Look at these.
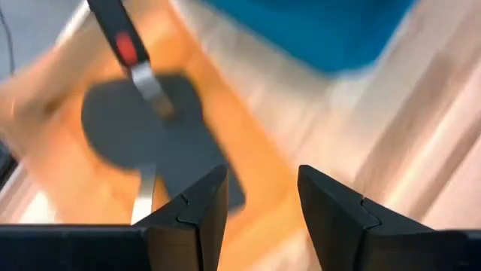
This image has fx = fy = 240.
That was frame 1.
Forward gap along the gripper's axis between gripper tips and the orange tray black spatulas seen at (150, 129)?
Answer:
approx. 185 mm
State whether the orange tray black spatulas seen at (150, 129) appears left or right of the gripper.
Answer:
left
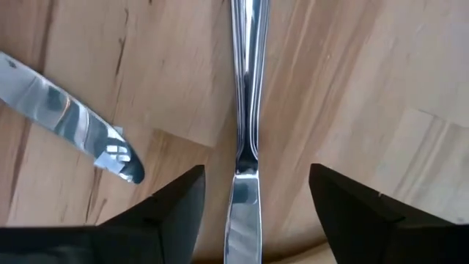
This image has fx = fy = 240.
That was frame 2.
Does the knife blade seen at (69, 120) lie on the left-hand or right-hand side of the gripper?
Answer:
left
